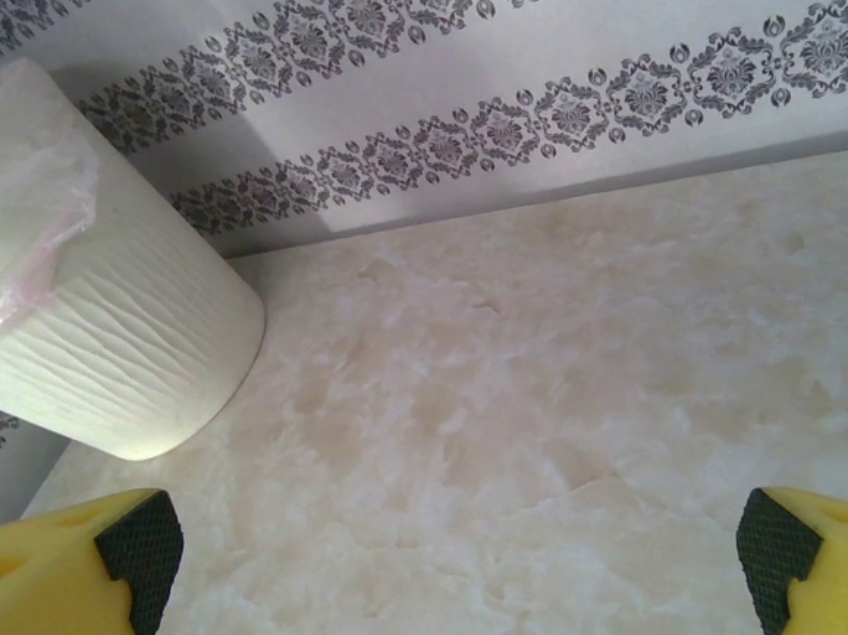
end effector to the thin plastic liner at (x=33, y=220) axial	0.31 metres.
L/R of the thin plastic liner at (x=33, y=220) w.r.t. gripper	Left.
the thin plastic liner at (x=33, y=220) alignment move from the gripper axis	0.29 metres left / 0.05 metres down.
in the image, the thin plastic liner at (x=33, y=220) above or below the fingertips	Above.
